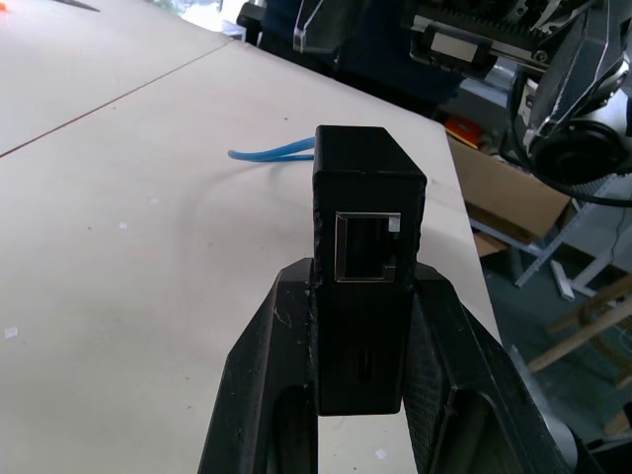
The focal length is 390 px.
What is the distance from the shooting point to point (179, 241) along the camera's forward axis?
25.9 cm

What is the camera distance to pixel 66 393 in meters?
0.170

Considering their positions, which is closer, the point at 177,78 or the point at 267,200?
the point at 267,200

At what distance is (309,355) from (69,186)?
26.8cm

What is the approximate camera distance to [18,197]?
242 mm

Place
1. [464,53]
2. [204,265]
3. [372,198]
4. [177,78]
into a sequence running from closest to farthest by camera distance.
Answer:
1. [372,198]
2. [464,53]
3. [204,265]
4. [177,78]

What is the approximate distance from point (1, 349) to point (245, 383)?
176mm

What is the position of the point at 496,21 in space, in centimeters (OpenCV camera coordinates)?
(6.5, -7.9, 14.0)

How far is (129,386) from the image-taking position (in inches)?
7.09

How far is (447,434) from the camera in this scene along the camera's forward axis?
0.207 feet

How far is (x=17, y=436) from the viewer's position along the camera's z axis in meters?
0.153

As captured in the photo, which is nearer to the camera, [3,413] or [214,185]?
[3,413]

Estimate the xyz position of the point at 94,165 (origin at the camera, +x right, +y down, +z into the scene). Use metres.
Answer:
(-0.166, -0.055, 0.288)

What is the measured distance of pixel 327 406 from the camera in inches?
3.50

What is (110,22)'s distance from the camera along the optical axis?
521 millimetres

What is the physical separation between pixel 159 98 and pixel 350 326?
1.314ft

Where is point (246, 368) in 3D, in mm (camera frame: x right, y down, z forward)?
(-12, 22, 64)

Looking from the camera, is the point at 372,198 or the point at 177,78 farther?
the point at 177,78

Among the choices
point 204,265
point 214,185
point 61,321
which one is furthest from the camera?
point 214,185

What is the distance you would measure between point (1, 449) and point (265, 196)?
0.761ft

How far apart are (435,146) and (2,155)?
0.545 metres

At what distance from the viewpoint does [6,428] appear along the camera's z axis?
0.154 metres

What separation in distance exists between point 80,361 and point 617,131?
33.5 centimetres
